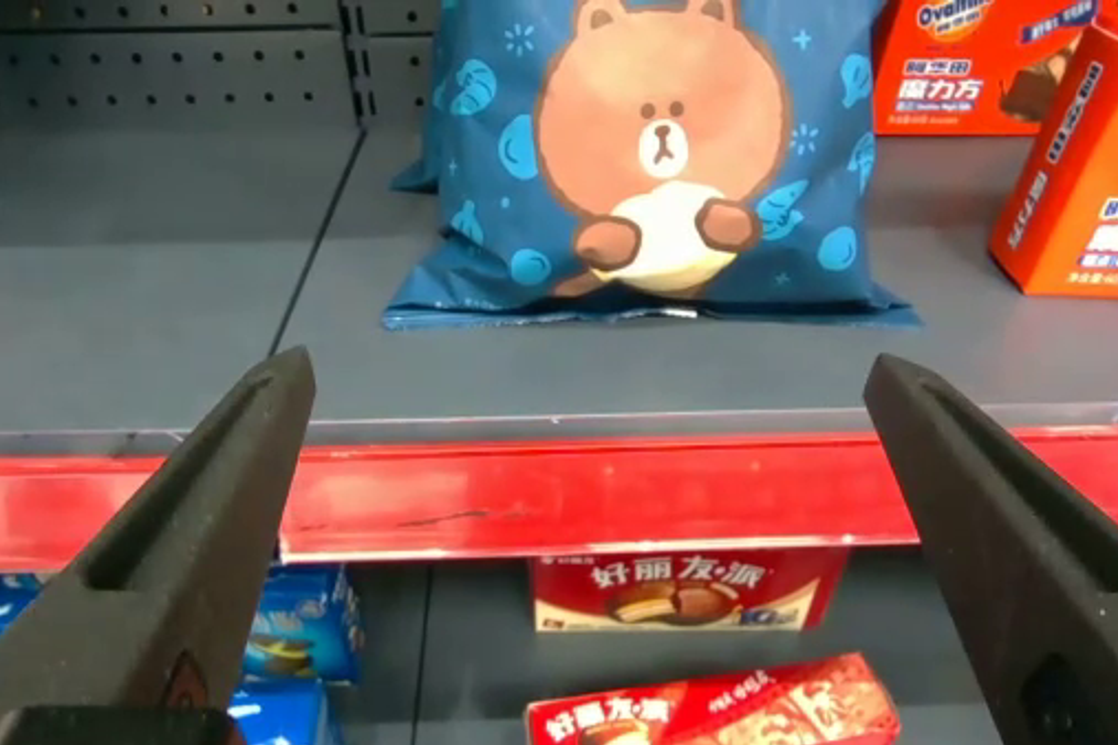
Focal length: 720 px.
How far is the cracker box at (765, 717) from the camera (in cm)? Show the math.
Physical size ≈ 24.8 cm
Endpoints: (525, 717), (896, 717)
Size in the image = 896 − 525 = 371 px
Distance from the camera = focal length × physical size / size in the image = 720 × 24.8 / 371 = 48.1 cm
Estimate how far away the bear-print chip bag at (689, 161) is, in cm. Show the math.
Physical size ≈ 15.6 cm
Endpoints: (445, 164), (875, 160)
Size in the image = √((875 − 445)² + (164 − 160)²) = 430 px
Distance from the camera = focal length × physical size / size in the image = 720 × 15.6 / 430 = 26.1 cm
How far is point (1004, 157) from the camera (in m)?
0.419
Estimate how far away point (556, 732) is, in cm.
47.6
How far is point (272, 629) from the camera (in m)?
0.553
